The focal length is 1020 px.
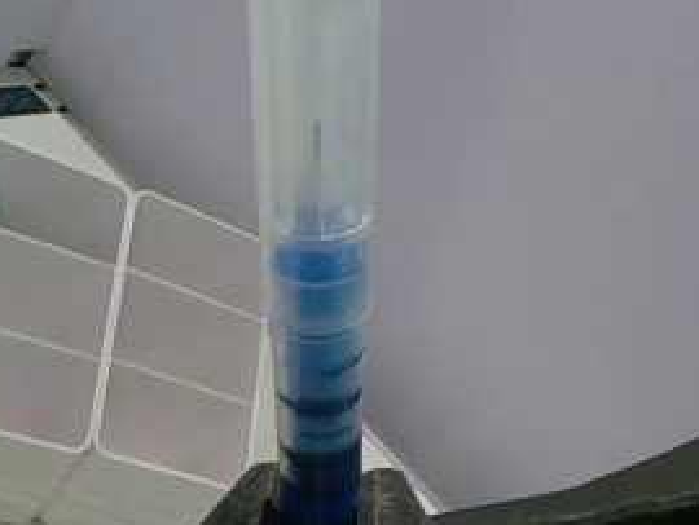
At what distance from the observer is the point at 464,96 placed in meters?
0.765

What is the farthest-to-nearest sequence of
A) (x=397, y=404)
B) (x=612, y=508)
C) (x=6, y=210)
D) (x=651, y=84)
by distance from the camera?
(x=397, y=404) → (x=651, y=84) → (x=6, y=210) → (x=612, y=508)

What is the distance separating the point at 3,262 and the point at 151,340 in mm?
93

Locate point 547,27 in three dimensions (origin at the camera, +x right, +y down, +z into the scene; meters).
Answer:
(0.138, -0.163, 0.729)

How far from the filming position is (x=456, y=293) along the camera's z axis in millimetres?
795

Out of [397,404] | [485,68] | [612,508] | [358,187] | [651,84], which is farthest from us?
[397,404]

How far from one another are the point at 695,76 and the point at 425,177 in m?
0.207

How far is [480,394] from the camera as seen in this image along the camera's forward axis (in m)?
0.802

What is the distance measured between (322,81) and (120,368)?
1.554ft

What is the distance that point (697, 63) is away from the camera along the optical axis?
688 millimetres

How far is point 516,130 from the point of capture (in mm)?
753

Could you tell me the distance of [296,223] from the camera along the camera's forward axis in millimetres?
98

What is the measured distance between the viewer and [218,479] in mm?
569

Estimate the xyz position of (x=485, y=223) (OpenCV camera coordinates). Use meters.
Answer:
(0.103, -0.028, 0.776)

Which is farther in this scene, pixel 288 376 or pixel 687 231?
pixel 687 231

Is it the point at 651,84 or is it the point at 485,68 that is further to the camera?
the point at 485,68

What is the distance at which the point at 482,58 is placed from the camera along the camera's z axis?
75.4 centimetres

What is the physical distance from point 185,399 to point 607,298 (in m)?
0.335

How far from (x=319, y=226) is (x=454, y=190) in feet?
2.269

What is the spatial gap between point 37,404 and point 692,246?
1.474ft

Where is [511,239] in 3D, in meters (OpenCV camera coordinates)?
(0.121, -0.016, 0.768)

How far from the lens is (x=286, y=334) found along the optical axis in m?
0.105

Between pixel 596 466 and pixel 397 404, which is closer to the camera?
pixel 596 466
